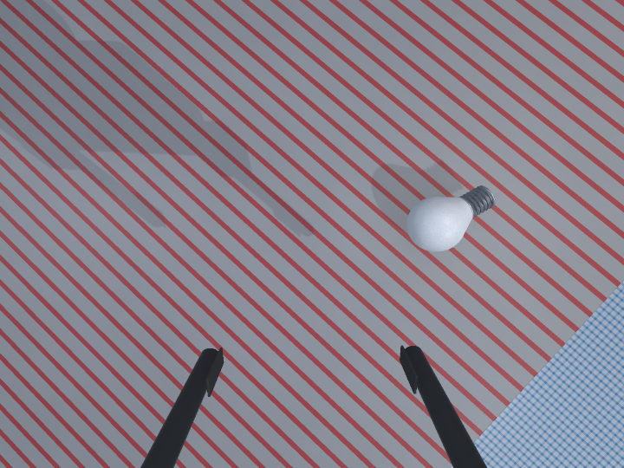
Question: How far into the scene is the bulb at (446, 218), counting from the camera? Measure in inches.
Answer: 7 in

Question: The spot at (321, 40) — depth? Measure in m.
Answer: 0.23 m

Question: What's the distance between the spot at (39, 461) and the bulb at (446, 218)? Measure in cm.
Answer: 36 cm

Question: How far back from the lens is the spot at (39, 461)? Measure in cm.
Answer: 24 cm

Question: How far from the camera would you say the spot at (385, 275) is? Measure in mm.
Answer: 223 mm

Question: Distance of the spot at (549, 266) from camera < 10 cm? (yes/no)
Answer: no

